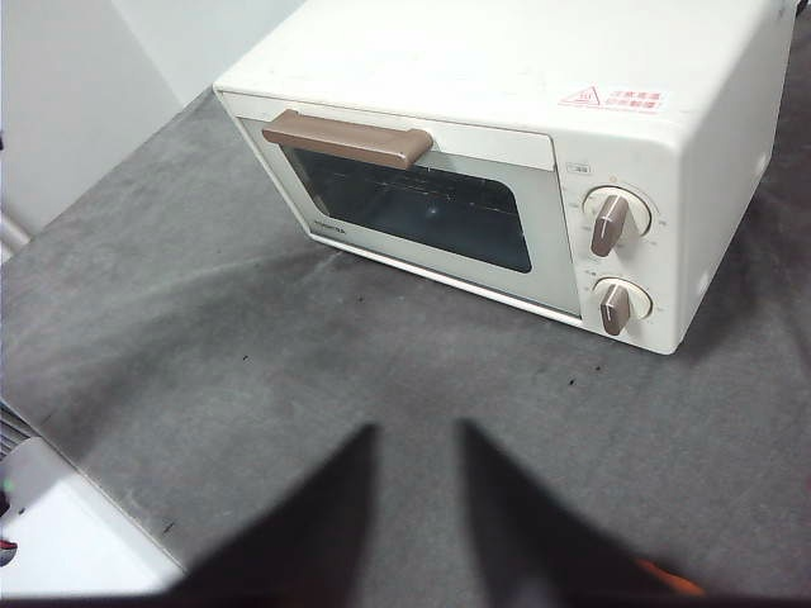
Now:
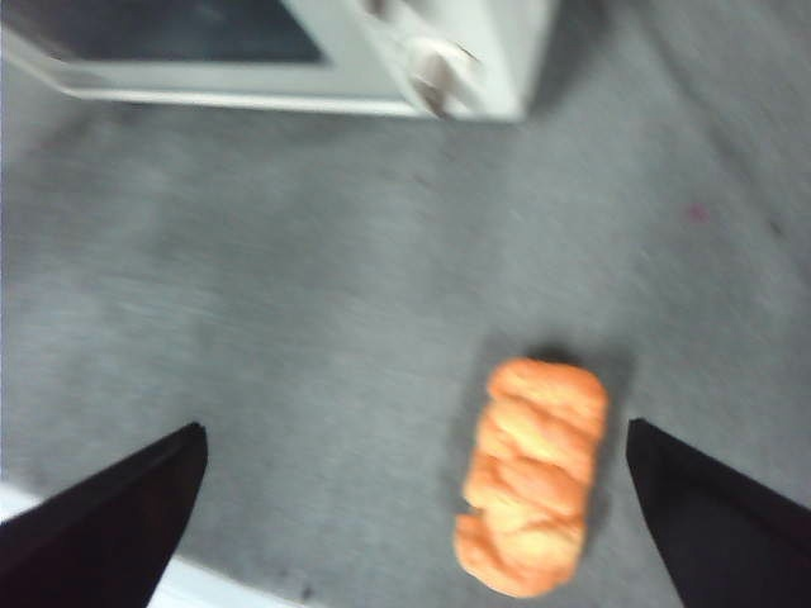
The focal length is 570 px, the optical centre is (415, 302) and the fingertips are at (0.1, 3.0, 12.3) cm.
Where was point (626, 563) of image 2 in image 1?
out of view
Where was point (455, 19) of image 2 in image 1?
[648, 275]
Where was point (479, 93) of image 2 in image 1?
[645, 330]
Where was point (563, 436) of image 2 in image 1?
out of view
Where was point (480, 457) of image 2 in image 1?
out of view
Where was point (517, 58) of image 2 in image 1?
[683, 314]
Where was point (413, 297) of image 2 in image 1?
[543, 476]
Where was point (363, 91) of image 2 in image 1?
[547, 301]
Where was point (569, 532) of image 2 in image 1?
out of view
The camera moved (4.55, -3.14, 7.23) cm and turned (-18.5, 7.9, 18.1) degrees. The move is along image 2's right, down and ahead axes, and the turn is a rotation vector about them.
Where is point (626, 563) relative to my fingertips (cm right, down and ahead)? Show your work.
Same point in image 1: out of view, so can't triangulate
Depth ≈ 27.2 cm
Right of the camera = (x − centre x) × depth ÷ focal length = (626 − 415) × 27.2 ÷ 570 = 10.1 cm
Down from the camera = (y − centre y) × depth ÷ focal length = (563 − 302) × 27.2 ÷ 570 = 12.5 cm
Offset = (right, down, depth) − fingertips = (10.1, 12.5, 27.2) − (0.1, 3.0, 12.3) = (10.0, 9.5, 14.9) cm
Is that point where the fingertips would close? no
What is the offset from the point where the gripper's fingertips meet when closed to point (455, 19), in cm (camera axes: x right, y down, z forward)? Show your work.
Same point in image 1: (648, 275)
Lens distortion: small
Corrected for the turn = (648, 275) rotated by (18.5, -7.9, -18.1) degrees = (527, 25)
Parallax in x = 527 − 455 = 72 px
Pixels from centre = 527 − 415 = 112 px
Depth = (focal length × move right − pixels from centre × move ahead) ÷ parallax = (570 × 4.55 − 112 × 7.23) ÷ 72 = (2593.5 − 809.76) ÷ 72 = 1783.74 ÷ 72 = 24.8 cm
Right of the camera = (x − centre x) × depth ÷ focal length = (455 − 415) × 24.8 ÷ 570 = 1.7 cm
Down from the camera = (y − centre y) × depth ÷ focal length = (19 − 302) × 24.8 ÷ 570 = -12.3 cm
Offset = (right, down, depth) − fingertips = (1.7, -12.3, 24.8) − (0.1, 3.0, 12.3) = (1.6, -15.3, 12.5) cm
Is that point where the fingertips would close? no
